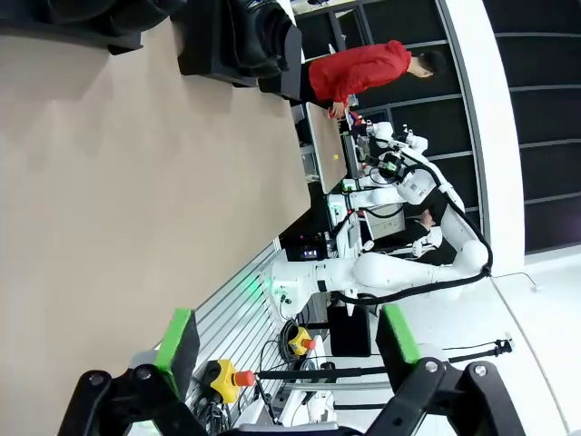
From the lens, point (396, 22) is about 4.19 m away.
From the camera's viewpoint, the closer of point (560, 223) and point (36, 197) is point (36, 197).
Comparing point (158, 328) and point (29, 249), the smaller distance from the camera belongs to point (29, 249).
